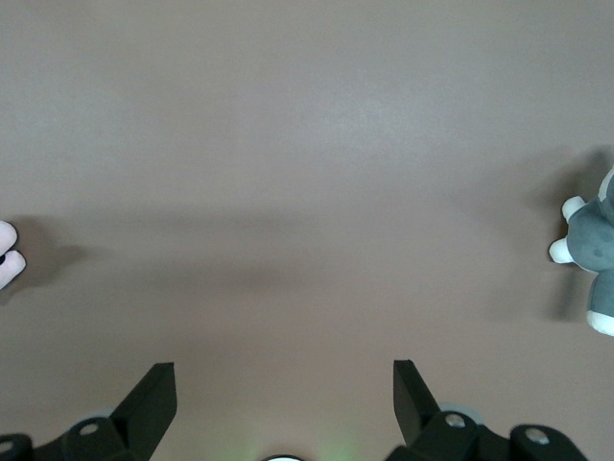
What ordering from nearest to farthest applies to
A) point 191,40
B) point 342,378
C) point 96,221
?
point 191,40 < point 96,221 < point 342,378

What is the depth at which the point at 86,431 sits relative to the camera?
10.2 cm

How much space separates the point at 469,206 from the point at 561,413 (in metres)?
0.422

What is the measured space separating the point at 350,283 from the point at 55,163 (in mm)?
520

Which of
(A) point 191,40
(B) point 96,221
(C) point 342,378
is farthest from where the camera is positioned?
(C) point 342,378

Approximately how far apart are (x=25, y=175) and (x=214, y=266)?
1.110 feet

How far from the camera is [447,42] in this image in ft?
1.817

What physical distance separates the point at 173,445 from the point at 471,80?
0.815 metres

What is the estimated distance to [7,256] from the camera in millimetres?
596

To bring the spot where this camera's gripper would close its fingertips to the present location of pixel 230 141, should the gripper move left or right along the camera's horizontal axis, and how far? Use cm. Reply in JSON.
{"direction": "left", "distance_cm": 11.3}

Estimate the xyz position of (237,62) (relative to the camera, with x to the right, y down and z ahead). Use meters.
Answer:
(-0.110, -0.258, 0.564)

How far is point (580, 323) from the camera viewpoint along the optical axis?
632mm

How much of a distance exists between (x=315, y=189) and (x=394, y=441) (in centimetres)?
48.4

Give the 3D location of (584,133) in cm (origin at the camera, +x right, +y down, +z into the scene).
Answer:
(43.1, -15.3, 57.5)

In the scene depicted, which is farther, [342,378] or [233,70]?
[342,378]

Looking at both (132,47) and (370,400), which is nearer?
(132,47)

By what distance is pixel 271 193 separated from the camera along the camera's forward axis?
23.59 inches

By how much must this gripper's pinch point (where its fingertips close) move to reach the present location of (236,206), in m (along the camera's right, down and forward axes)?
(-0.108, -0.100, 0.440)

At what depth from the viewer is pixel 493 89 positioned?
1.854 ft

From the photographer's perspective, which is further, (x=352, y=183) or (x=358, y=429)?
(x=358, y=429)

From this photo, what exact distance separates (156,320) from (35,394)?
277mm

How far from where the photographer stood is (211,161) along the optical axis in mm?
591

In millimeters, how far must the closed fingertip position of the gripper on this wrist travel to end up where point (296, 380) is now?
536

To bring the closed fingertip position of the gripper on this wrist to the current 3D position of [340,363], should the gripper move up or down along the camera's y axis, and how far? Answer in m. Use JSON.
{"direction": "down", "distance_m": 0.171}

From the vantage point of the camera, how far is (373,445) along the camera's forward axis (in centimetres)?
68.0

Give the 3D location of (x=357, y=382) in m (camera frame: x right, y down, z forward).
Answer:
(0.085, 0.268, 0.658)

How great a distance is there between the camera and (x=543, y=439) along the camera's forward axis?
0.305ft
